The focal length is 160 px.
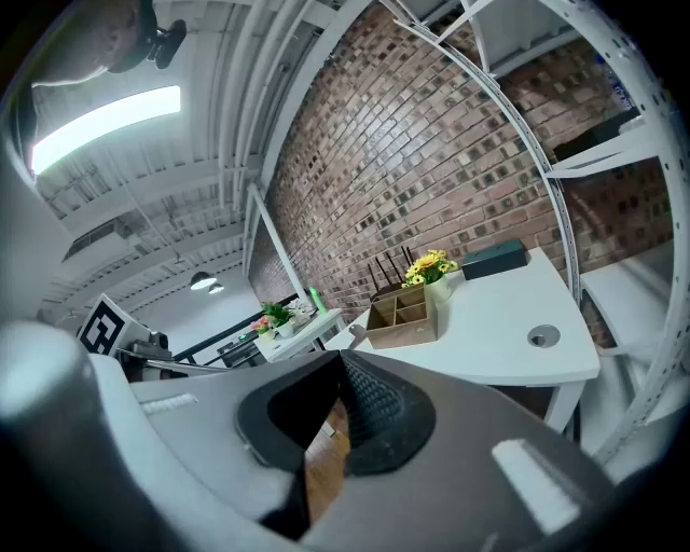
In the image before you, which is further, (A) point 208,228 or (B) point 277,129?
(A) point 208,228

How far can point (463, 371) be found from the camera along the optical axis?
23.7 centimetres

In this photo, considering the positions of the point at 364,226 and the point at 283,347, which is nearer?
the point at 283,347

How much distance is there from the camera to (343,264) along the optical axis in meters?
1.322

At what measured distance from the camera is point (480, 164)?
0.462m

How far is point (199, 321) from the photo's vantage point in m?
3.345

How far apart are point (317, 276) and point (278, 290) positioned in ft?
5.341

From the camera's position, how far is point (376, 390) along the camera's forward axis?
0.068m

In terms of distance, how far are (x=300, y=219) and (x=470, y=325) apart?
1538 mm

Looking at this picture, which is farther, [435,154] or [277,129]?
[277,129]

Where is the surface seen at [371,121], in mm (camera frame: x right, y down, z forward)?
(144, -804, 682)

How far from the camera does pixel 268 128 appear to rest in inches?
58.46

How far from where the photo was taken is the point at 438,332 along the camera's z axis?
0.389m

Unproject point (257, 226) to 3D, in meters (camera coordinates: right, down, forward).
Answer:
(-1.496, -0.778, 2.567)

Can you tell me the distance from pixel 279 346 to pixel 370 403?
3.304 ft

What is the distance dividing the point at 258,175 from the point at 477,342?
2.609 m

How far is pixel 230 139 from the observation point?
1.239m
